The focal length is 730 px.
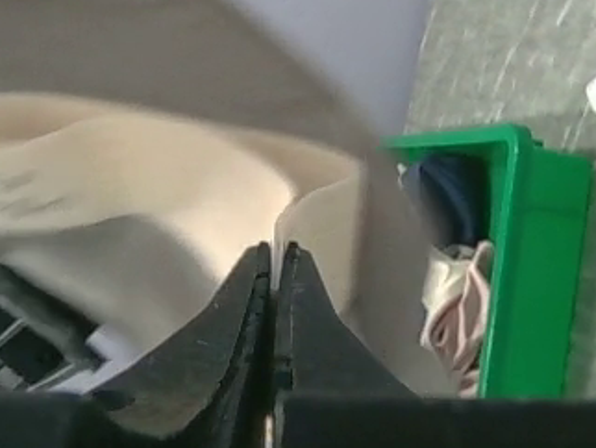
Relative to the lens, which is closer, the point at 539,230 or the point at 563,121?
the point at 539,230

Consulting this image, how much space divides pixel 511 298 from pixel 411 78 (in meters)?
0.456

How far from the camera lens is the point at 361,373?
0.280ft

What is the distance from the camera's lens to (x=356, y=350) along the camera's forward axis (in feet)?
0.304

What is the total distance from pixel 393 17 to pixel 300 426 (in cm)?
84.1

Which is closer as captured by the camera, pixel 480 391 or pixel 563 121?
pixel 480 391

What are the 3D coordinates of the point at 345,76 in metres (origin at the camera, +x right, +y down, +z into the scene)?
(0.055, -0.172, 0.840)

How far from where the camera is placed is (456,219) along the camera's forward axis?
60.0 centimetres

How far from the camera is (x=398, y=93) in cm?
85.1

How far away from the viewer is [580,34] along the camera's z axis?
19.37 inches

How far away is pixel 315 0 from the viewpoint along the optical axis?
0.815 metres

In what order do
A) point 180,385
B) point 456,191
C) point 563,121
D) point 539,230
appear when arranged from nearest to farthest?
point 180,385 < point 539,230 < point 563,121 < point 456,191

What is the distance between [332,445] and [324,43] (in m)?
0.825

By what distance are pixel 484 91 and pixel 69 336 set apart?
1.540 feet

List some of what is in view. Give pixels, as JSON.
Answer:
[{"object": "underwear", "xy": [71, 158]}]

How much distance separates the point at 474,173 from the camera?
605 mm

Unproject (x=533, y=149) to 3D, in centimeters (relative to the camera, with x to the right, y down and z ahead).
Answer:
(14.6, -4.7, 44.6)

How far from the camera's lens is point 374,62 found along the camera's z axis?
0.840 meters
